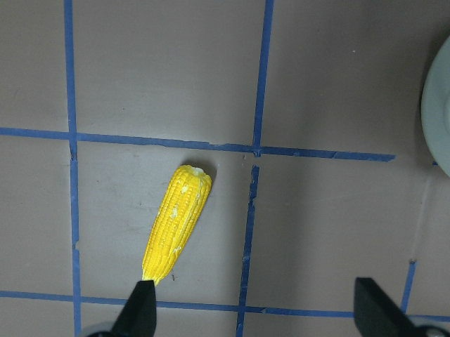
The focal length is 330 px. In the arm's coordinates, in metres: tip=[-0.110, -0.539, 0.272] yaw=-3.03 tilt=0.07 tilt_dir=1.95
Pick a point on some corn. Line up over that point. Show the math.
Corn: at (190, 185)
Spot straight below the gripper: (233, 176)
Gap right in the picture ~ -0.054 m
Gap up in the picture ~ -0.001 m
Picture right, in the arm's axes = (cos(yaw), sin(yaw)) = (cos(-3.03), sin(-3.03)) = (-0.994, -0.111)
Picture up, in the arm's axes = (-sin(yaw), cos(yaw)) = (0.111, -0.994)
Move = gap right * picture right + gap up * picture up = -0.054 * (-0.994, -0.111) + (-0.001) * (0.111, -0.994) = (0.054, 0.007) m
New position = tip + move = (-0.110, -0.539) + (0.054, 0.007) = (-0.056, -0.532) m
Length of the move = sqrt(0.054**2 + 0.007**2) = 0.054 m
Lined up to begin with (within 0.02 m)? 0.054 >= 0.02, so no
